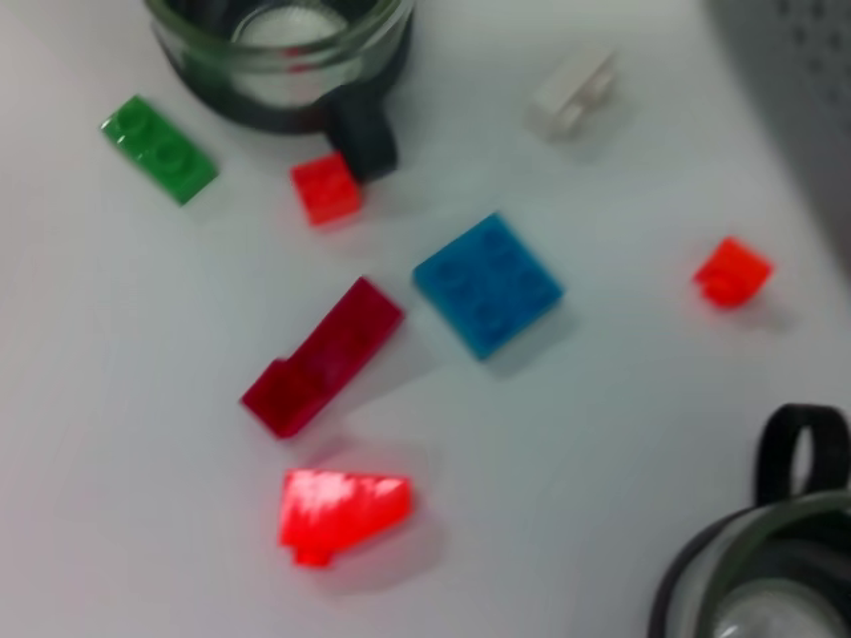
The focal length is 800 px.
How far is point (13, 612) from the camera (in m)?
0.204
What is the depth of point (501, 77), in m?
0.266
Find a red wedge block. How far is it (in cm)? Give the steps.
Position in the image: (343, 511)
Endpoints: (281, 515), (395, 525)
Apparent span = √((395 − 281)² + (525 − 515)²) = 114 px
Physical span ≈ 2.9 cm
Distance = focal length × physical span ÷ apparent span = 800 × 2.9 ÷ 114 = 20.4 cm
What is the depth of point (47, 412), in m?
0.221
